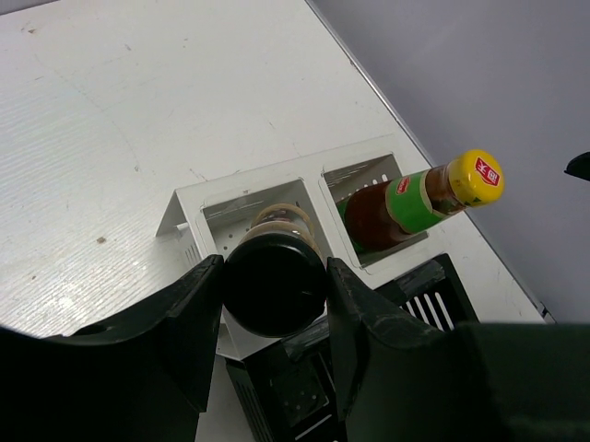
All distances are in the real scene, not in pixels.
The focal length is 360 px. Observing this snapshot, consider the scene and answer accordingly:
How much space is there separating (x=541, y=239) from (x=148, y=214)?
0.528 m

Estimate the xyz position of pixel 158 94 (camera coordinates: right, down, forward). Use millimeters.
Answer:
(-132, -132, 365)

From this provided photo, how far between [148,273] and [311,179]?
17.0 centimetres

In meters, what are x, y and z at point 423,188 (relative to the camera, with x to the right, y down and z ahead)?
(0.085, -0.023, 0.227)

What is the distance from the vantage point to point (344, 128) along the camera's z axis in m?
0.457

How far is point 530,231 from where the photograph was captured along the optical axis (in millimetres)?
522

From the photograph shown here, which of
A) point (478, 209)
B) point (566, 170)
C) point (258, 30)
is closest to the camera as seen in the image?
point (566, 170)

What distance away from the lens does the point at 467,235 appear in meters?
0.502

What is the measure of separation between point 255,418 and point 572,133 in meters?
0.462

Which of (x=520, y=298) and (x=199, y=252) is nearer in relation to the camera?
(x=199, y=252)

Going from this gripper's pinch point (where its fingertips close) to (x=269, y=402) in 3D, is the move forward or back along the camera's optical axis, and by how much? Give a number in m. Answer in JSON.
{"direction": "forward", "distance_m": 0.057}

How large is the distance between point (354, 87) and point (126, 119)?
29.3 centimetres

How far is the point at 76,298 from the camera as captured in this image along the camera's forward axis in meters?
0.291

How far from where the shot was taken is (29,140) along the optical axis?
0.306 meters

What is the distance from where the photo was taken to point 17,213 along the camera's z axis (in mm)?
289

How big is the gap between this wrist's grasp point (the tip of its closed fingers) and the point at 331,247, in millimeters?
105

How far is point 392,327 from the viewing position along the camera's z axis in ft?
0.253

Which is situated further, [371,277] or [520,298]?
[520,298]

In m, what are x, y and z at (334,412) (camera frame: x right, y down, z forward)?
(0.040, 0.165, 0.314)

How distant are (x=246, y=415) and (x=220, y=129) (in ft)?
0.919

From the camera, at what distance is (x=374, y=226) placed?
0.870 feet

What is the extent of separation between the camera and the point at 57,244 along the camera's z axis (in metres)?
0.295

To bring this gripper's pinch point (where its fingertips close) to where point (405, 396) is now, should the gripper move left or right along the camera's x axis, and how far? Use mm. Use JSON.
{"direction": "right", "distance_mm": 23}

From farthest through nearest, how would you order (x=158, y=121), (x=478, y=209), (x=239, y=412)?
1. (x=478, y=209)
2. (x=158, y=121)
3. (x=239, y=412)

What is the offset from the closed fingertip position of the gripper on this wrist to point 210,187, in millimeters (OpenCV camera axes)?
(-42, -40, 74)

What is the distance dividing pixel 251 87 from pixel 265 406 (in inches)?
13.27

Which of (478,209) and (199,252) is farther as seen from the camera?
(478,209)
